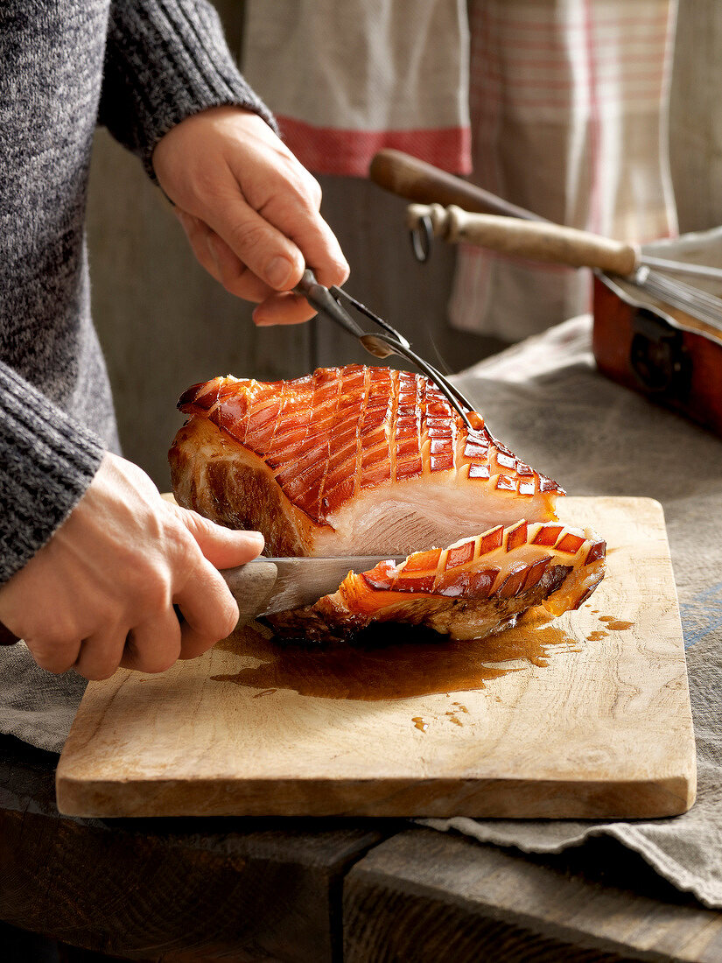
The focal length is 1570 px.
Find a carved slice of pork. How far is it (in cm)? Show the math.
Pixel: (461, 585)
Edge pixels: (273, 625), (603, 556)
Size in pixels = sqrt((603 - 273)**2 + (625 - 556)**2) = 337 px
True size ~ 15.1 cm
Distance from the camera = focal length * true size / size in pixels = 1570 * 15.1 / 337 = 70.3 cm
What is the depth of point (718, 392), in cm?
98.2
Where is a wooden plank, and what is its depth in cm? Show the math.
Pixel: (432, 734)
Edge pixels: (61, 768), (683, 676)
Size in pixels = sqrt((683 - 61)**2 + (768 - 676)**2) = 629 px
True size ~ 26.0 cm
Distance from the camera = focal length * true size / size in pixels = 1570 * 26.0 / 629 = 64.9 cm
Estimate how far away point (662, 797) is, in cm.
61.0
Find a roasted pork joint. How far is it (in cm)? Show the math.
Pixel: (348, 463)
Edge pixels: (172, 446), (562, 492)
Size in pixels = sqrt((562 - 172)**2 + (492 - 446)**2) = 393 px
True size ~ 18.6 cm
Distance from the camera = focal length * true size / size in pixels = 1570 * 18.6 / 393 = 74.3 cm
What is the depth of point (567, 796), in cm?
61.1
